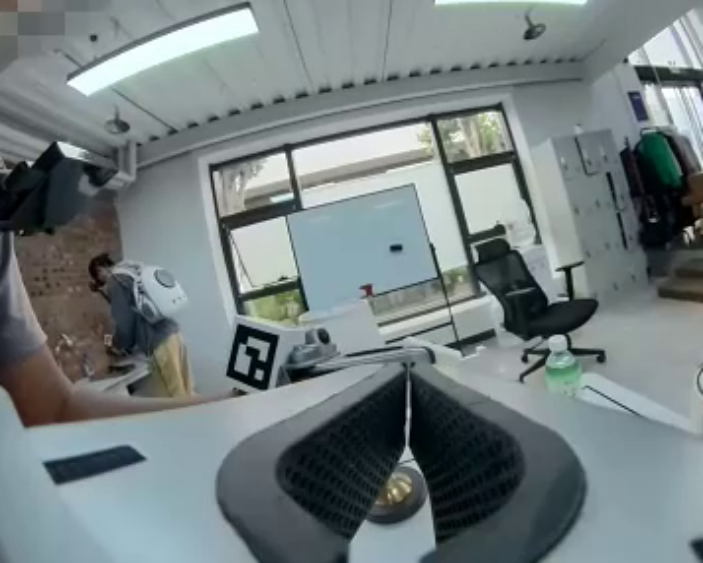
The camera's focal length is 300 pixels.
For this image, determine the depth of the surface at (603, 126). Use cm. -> Roughly 258.3 cm.
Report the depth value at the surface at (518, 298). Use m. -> Roughly 1.797 m.
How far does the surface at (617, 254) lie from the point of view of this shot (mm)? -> Roughly 2313 mm.
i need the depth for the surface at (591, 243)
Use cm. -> Roughly 232.5 cm.
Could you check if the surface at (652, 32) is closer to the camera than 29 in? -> No.
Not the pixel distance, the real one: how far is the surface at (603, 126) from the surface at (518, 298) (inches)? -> Roughly 116.4 in.
